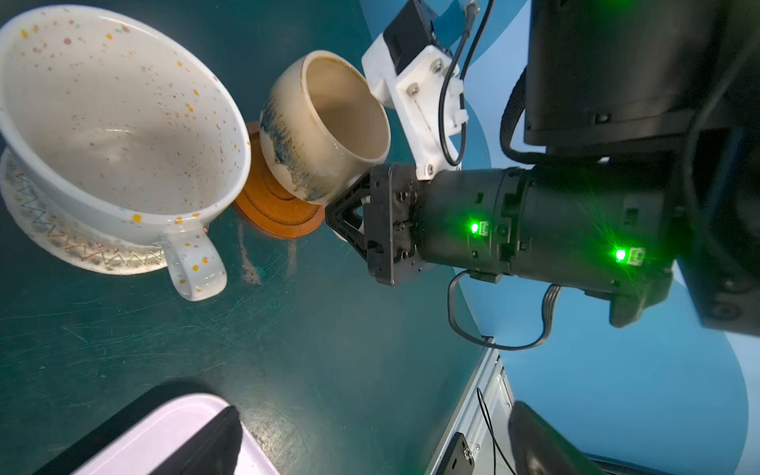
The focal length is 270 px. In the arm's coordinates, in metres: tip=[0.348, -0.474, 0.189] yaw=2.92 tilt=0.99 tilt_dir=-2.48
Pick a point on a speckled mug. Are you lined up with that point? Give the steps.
Speckled mug: pixel (124, 119)
Where the gripper would land if it went straight down: (221, 370)
Error right in the image ≈ -0.083 m
Error up in the image ≈ 0.156 m
Image right, in the arm's axes = (cos(yaw), sin(yaw)) = (cos(2.92), sin(2.92)) = (-0.976, 0.220)
Image up, in the arm's axes = (-sin(yaw), cos(yaw)) = (-0.220, -0.976)
Move = error right * image right + error up * image up = -0.083 * (-0.976, 0.220) + 0.156 * (-0.220, -0.976) = (0.047, -0.171) m
New position = tip + move = (0.348, -0.474) + (0.047, -0.171) = (0.395, -0.645) m
Length of the move = sqrt(0.047^2 + (-0.171)^2) = 0.177 m
Lined up (within 0.02 m)? 0.177 >= 0.02, so no
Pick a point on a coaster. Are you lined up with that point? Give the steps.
Coaster: pixel (275, 209)
Where the gripper would land if it went straight down: (221, 370)
Error right in the image ≈ 0.027 m
Error up in the image ≈ 0.133 m
Image right, in the arm's axes = (cos(yaw), sin(yaw)) = (cos(2.92), sin(2.92)) = (-0.976, 0.220)
Image up, in the arm's axes = (-sin(yaw), cos(yaw)) = (-0.220, -0.976)
Move = error right * image right + error up * image up = 0.027 * (-0.976, 0.220) + 0.133 * (-0.220, -0.976) = (-0.056, -0.124) m
New position = tip + move = (0.348, -0.474) + (-0.056, -0.124) = (0.292, -0.598) m
Length of the move = sqrt((-0.056)^2 + (-0.124)^2) = 0.136 m
Lined up (within 0.02 m)? 0.136 >= 0.02, so no
